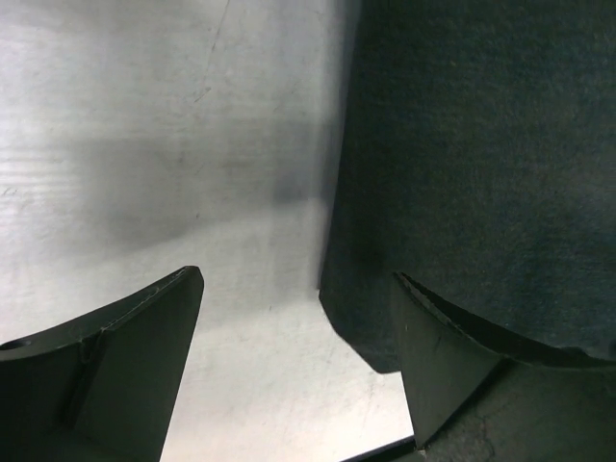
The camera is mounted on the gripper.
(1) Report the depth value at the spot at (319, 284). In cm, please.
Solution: Looking through the camera, the spot at (319, 284) is about 21.7cm away.
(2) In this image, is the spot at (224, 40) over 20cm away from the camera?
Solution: no
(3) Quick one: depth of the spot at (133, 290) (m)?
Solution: The camera is separated from the spot at (133, 290) by 0.171m.
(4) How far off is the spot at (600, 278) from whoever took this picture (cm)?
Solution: The camera sees the spot at (600, 278) at a depth of 24.9cm.
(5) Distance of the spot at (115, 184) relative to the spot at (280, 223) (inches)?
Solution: The spot at (115, 184) lies at a distance from the spot at (280, 223) of about 2.9in.
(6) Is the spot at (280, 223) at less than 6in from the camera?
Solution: no
